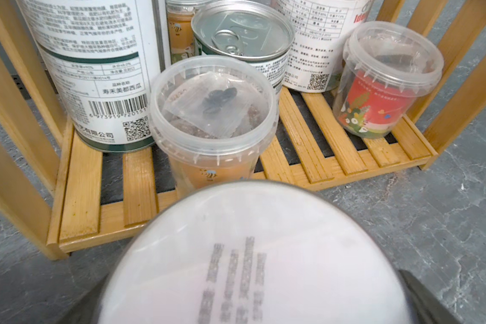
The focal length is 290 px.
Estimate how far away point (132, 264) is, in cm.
7.7
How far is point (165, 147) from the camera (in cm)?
13.6
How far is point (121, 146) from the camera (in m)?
0.193
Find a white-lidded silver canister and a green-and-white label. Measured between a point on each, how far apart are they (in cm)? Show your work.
White-lidded silver canister: pixel (255, 297), depth ~ 7.1 cm
Green-and-white label: pixel (87, 27), depth ~ 13.2 cm
Offset across the image ~ 11.4 cm
Depth offset = 13.2 - 7.1 = 6.1 cm
Straight-line distance = sqrt(offset across the image**2 + depth offset**2) = sqrt(11.4**2 + 6.1**2) = 12.9 cm
